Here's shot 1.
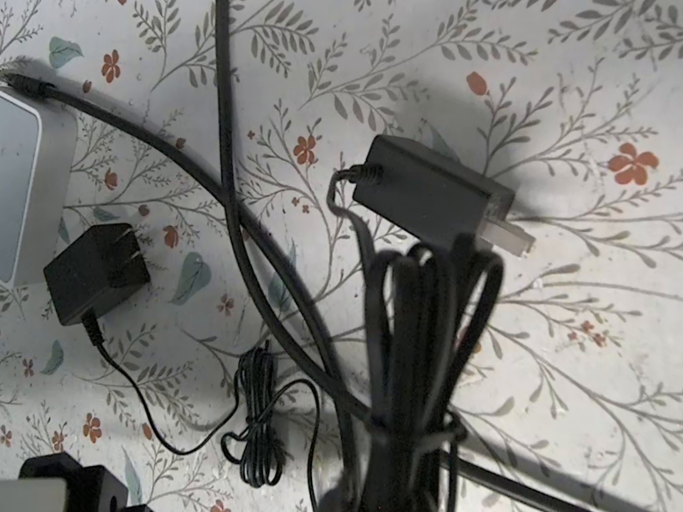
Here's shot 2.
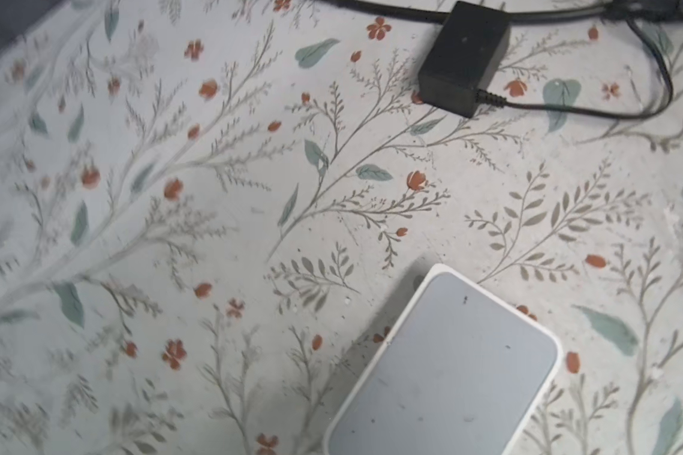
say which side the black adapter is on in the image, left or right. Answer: right
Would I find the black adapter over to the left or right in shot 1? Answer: left
